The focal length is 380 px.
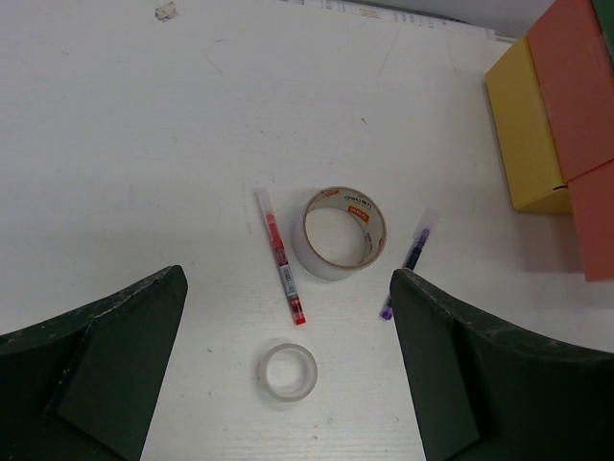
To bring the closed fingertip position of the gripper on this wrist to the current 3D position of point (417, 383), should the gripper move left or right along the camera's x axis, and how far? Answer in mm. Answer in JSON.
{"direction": "right", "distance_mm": 42}

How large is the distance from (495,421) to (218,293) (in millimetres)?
307

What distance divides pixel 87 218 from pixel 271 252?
6.91 inches

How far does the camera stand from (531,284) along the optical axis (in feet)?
1.41

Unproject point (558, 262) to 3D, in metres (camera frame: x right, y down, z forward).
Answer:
(0.312, 0.034, 0.449)

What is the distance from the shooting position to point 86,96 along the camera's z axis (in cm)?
38.9

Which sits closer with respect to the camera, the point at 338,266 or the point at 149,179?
the point at 338,266

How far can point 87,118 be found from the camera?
38.1 centimetres

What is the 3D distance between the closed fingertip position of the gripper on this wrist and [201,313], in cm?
22.1

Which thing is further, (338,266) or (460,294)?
(460,294)

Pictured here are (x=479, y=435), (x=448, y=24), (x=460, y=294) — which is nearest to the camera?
(x=479, y=435)

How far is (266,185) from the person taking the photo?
1.310 ft

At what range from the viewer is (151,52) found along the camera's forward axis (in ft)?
1.38

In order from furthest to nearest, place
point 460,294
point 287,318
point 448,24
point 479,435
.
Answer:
point 448,24 > point 460,294 > point 287,318 > point 479,435

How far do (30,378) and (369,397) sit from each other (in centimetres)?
33.6

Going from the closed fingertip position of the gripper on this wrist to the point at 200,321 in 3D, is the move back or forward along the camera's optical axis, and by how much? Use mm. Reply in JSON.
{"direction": "forward", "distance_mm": 194}

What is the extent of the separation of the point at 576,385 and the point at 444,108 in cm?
49.6

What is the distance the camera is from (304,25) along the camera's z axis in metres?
0.48

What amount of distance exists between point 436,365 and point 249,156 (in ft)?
1.11

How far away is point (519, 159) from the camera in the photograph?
445 mm

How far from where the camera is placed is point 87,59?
402 millimetres

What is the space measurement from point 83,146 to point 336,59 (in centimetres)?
31.0

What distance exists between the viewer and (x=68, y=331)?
0.08m

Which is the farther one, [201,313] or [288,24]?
[288,24]

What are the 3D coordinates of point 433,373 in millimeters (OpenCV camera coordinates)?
(37, 38, 103)

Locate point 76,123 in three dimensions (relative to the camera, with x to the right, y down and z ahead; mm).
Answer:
(-226, -112, 377)

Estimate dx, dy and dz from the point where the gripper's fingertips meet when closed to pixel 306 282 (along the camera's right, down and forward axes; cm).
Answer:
(1.2, 3.2, 22.7)
